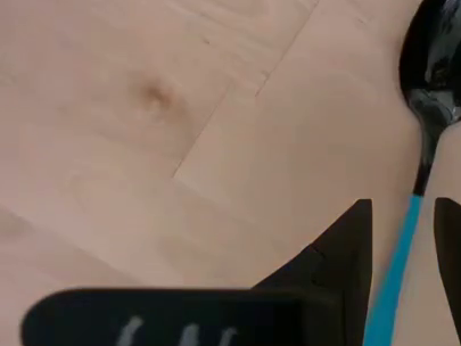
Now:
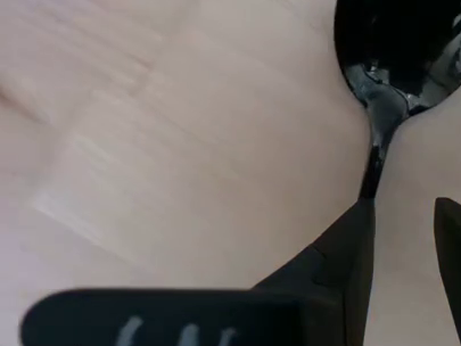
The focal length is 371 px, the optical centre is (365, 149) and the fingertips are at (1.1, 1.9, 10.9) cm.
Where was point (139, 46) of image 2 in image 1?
[261, 61]
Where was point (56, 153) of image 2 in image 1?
[196, 138]
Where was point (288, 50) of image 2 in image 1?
[368, 68]
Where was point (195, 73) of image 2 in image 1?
[299, 82]
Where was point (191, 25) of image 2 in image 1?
[299, 45]
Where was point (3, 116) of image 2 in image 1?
[163, 112]
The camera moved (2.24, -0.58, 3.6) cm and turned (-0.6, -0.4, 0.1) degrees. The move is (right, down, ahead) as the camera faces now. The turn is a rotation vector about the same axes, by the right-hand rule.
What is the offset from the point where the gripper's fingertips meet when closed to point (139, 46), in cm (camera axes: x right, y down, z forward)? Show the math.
In image 1: (261, 61)
Lens distortion: small
With the camera's turn undone = (261, 61) rotated by (0.6, 0.4, -0.1) degrees = (263, 57)
Shift in x = 263 - 139 = 124 px
Pixels from centre = 263 - 365 = -102 px
Depth = (focal length * move right - pixels from centre * move ahead) / shift = (371 * 2.24 - (-102) * 3.6) / 124 = (831.04 - (-367.2)) / 124 = 1198.24 / 124 = 9.7 cm
Right of the camera = (x - centre x) * depth / focal length = (139 - 365) * 9.7 / 371 = -5.9 cm
Down from the camera = (y - centre y) * depth / focal length = (46 - 149) * 9.7 / 371 = -2.7 cm
Offset = (right, down, depth) - fingertips = (-5.9, -2.7, 9.7) - (1.1, 1.9, 10.9) = (-7.0, -4.6, -1.2) cm
Between the fingers? no
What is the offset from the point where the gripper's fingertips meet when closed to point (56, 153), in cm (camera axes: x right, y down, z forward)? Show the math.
In image 1: (196, 138)
Lens distortion: small
With the camera's turn undone = (196, 138) rotated by (0.6, 0.4, -0.1) degrees = (199, 134)
Shift in x = 199 - 56 = 143 px
Pixels from centre = 199 - 365 = -166 px
Depth = (focal length * move right - pixels from centre * move ahead) / shift = (371 * 2.24 - (-166) * 3.6) / 143 = (831.04 - (-597.6)) / 143 = 1428.64 / 143 = 10.0 cm
Right of the camera ~ -8.5 cm
Down from the camera ~ 0.1 cm
Offset = (right, down, depth) - fingertips = (-8.5, 0.1, 10.0) - (1.1, 1.9, 10.9) = (-9.6, -1.8, -0.9) cm
Between the fingers? no
